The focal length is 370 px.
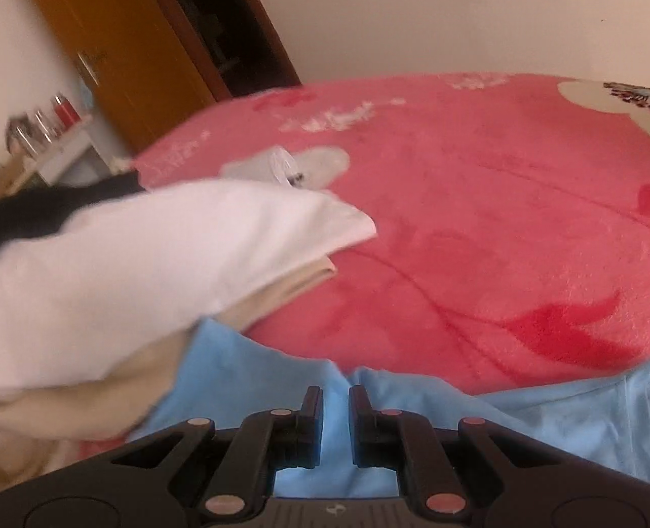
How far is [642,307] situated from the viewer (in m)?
0.17

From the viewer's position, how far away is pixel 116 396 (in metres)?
0.23

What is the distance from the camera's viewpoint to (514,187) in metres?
0.28

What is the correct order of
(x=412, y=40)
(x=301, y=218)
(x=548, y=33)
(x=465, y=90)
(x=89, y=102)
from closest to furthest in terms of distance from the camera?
(x=301, y=218) < (x=465, y=90) < (x=548, y=33) < (x=412, y=40) < (x=89, y=102)

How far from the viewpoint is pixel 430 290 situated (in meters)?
0.24

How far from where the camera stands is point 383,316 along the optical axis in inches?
9.32

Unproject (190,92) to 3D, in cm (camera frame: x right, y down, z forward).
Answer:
(-76.7, -99.6, 192.5)

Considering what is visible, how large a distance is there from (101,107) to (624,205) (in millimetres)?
1976

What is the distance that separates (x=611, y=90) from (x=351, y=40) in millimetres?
1261

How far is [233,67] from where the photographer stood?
2.26 m

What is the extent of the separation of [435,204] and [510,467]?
0.26 metres

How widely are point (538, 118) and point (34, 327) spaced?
1.572 ft

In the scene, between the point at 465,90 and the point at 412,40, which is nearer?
the point at 465,90

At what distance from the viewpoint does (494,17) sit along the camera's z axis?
939 millimetres

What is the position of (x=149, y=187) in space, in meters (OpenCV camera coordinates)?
(-0.326, -0.148, 0.646)

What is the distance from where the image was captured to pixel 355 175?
36.9cm

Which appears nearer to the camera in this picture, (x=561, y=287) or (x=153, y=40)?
(x=561, y=287)

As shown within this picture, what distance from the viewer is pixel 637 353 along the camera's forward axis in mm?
151

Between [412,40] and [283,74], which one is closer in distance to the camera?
[412,40]

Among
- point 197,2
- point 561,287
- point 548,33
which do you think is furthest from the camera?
point 197,2

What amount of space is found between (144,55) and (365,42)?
45.82 inches

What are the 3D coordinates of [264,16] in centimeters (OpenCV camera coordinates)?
(-28.4, -115.7, 147.7)

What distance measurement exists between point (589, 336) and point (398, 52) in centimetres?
140.1
